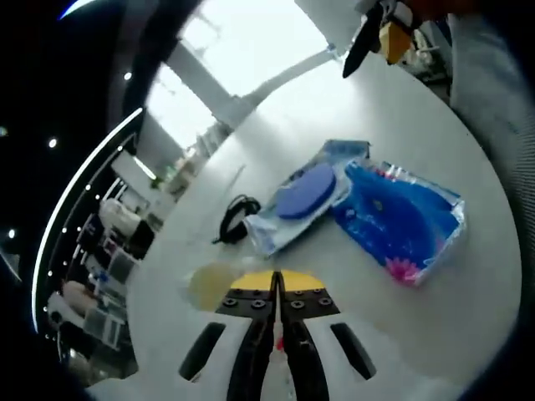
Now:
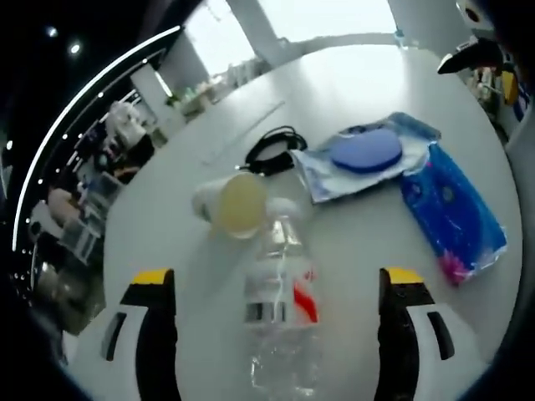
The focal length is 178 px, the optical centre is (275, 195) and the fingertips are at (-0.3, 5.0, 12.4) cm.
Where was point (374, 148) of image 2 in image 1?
[310, 188]
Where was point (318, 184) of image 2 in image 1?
[267, 241]
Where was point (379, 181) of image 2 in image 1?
[312, 221]
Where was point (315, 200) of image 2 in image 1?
[265, 255]
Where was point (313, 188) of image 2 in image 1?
[263, 246]
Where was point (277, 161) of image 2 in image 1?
[238, 230]
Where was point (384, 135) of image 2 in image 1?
[319, 170]
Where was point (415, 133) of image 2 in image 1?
[345, 155]
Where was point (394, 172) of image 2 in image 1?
[325, 206]
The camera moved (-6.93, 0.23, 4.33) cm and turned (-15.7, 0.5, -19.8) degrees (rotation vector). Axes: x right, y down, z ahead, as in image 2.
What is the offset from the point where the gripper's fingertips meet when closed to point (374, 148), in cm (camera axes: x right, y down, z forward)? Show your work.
In image 1: (310, 188)
Lens distortion: too large to triangulate
Estimated depth ≈ 19.9 cm
Right of the camera ≈ 13.0 cm
Down from the camera ≈ -6.2 cm
From the fingertips = (right, down, depth) - fingertips = (13.0, -6.2, 19.9) - (-0.3, 5.0, 12.4) = (13.3, -11.2, 7.5) cm
Between the fingers? no
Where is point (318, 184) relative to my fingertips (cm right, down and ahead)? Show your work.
In image 1: (267, 241)
Lens distortion: small
Without the rotation = (267, 241) rotated by (15.7, -0.5, 19.8) degrees = (259, 187)
Shift in x = 259 - 318 = -59 px
Pixels from centre = 259 - 275 = -16 px
Depth = (focal length * move right - pixels from centre * move ahead) / shift = (178 * (-6.93) - (-16) * 4.33) / (-59) = (-1233.54 - (-69.28)) / (-59) = -1164.26 / (-59) = 19.7 cm
Right of the camera ≈ 4.9 cm
Down from the camera ≈ -1.3 cm
From the fingertips = (right, down, depth) - fingertips = (4.9, -1.3, 19.7) - (-0.3, 5.0, 12.4) = (5.2, -6.3, 7.3) cm
Between the fingers? no
